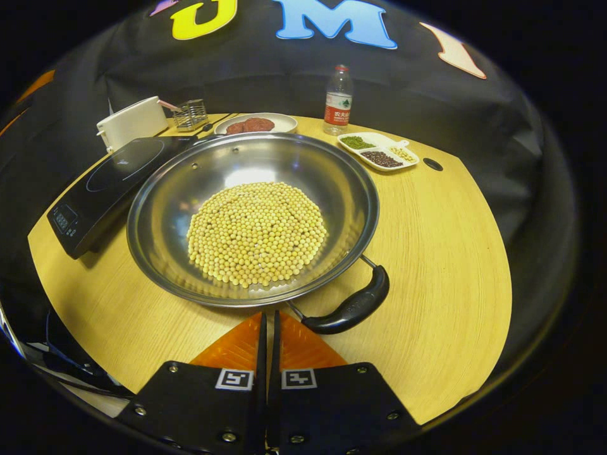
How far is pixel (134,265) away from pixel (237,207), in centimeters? 16.9
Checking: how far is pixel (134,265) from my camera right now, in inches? 7.5
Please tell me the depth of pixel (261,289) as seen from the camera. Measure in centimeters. 18.4
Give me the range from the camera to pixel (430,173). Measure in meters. 0.371
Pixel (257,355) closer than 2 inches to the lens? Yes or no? No
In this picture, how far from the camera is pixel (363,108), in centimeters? 48.0
